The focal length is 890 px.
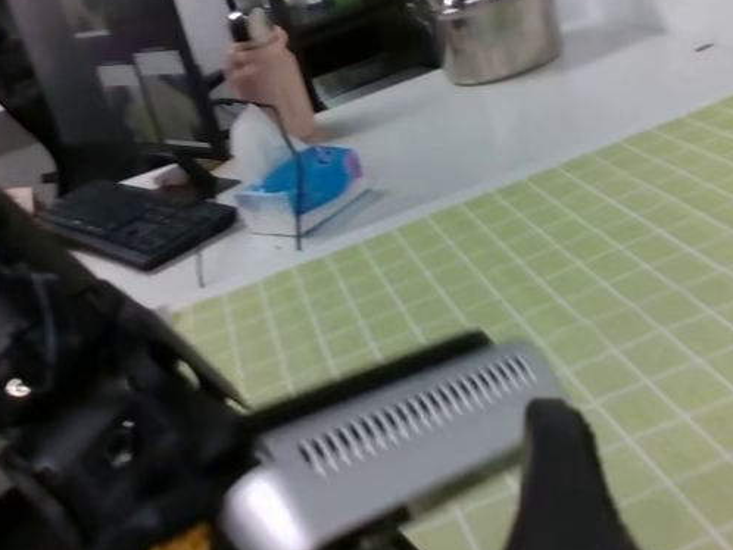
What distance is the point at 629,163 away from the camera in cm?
92.9

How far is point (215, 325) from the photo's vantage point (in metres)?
0.89

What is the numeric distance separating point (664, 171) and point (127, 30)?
28.28 inches

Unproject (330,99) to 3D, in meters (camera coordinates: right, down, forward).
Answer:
(-0.081, -0.397, 2.024)

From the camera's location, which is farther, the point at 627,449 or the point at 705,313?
the point at 705,313

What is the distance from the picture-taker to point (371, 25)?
2.24m

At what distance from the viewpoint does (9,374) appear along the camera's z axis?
0.26 meters

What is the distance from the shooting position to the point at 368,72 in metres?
2.15

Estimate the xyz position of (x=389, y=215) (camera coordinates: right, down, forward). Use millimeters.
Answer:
(26, -68, 1022)

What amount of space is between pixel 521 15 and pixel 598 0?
0.23m

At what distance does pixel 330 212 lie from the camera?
1088 millimetres

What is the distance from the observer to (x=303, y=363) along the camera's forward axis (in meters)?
0.76

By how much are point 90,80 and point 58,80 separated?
12.4 cm

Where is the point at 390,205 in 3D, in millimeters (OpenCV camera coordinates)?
(28, -82, 1047)

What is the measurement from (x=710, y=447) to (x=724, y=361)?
8.9 centimetres

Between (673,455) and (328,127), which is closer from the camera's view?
(673,455)

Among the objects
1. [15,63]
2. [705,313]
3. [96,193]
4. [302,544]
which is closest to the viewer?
[302,544]

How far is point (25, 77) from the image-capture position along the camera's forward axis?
2.34m

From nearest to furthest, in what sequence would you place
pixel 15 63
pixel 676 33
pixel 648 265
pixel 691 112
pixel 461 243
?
pixel 648 265 < pixel 461 243 < pixel 691 112 < pixel 676 33 < pixel 15 63

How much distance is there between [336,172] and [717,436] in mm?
659

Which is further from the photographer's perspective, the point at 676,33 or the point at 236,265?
the point at 676,33

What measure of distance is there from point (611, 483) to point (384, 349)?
0.26m

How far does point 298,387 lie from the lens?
0.73m
